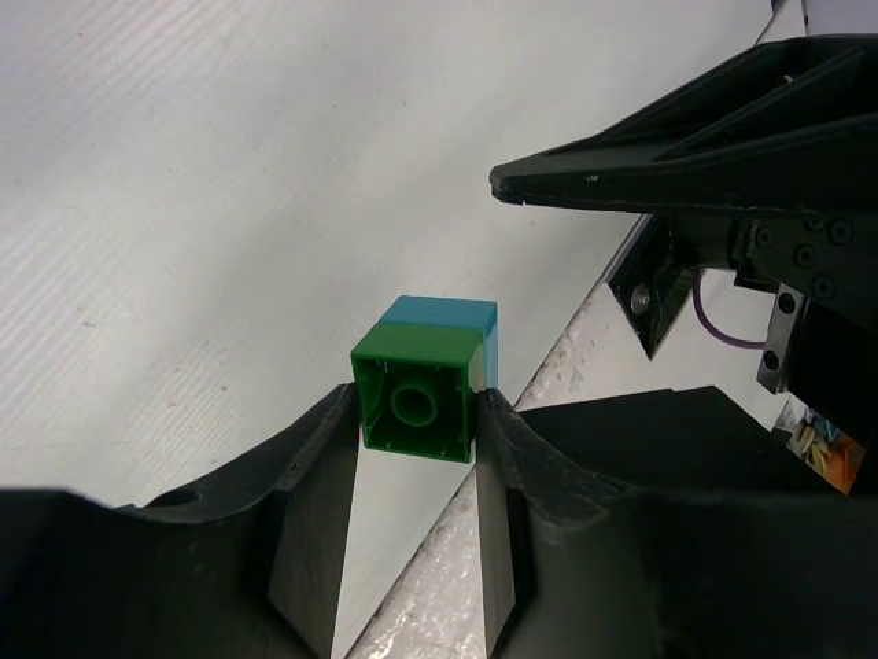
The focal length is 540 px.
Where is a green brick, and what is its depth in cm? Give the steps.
Location: (419, 374)
Edge pixels: (411, 454), (420, 326)
Size in pixels = sqrt((420 - 411)**2 + (454 - 326)**2) = 128 px
Actual size ~ 3.5 cm
Depth = focal length * actual size / size in pixels = 540 * 3.5 / 128 = 14.8 cm
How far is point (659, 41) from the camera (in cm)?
42.3
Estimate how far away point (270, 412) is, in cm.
29.0
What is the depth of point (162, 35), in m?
0.222
